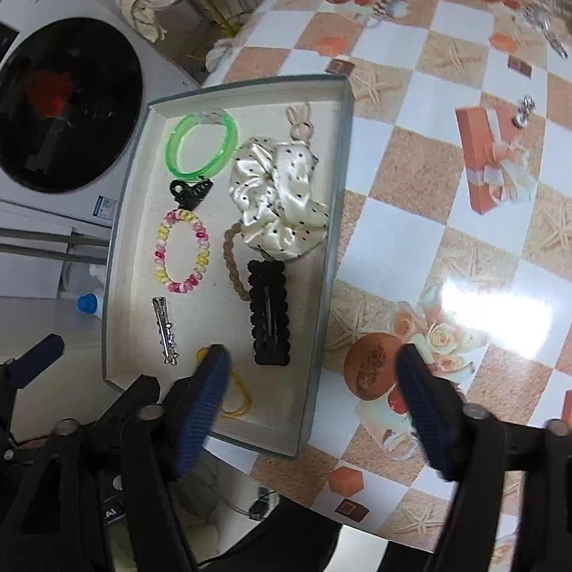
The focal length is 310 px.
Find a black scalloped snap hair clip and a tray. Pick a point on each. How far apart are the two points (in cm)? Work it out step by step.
Black scalloped snap hair clip: pixel (267, 280), depth ≈ 22.6 cm
Tray: pixel (208, 315), depth ≈ 25.3 cm
Gap across the image ≈ 6.3 cm
Depth gap = 25.3 − 22.6 = 2.7 cm
Distance = √(gap across the image² + depth gap²) = √(6.3² + 2.7²) = 6.9 cm
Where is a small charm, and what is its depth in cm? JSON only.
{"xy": [526, 105], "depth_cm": 19.6}
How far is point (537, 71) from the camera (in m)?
0.19
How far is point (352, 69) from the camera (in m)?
0.24
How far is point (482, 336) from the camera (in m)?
0.20
